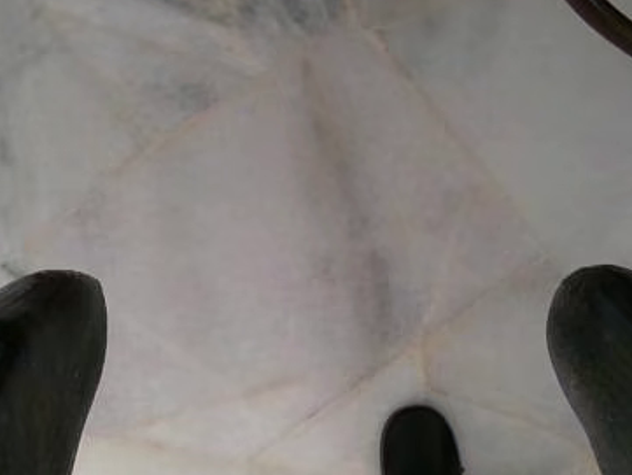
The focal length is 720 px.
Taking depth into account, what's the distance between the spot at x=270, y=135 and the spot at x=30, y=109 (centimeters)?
Roughly 26.4 centimeters in a straight line.

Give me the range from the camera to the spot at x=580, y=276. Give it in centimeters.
It's about 10.1 centimeters away.

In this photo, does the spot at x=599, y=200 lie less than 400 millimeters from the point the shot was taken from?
no

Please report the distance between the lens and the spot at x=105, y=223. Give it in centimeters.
Maybe 72.4 centimeters.

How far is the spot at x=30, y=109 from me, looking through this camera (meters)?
It's 0.755 meters away.

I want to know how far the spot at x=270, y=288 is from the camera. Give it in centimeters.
69.5 centimeters from the camera.

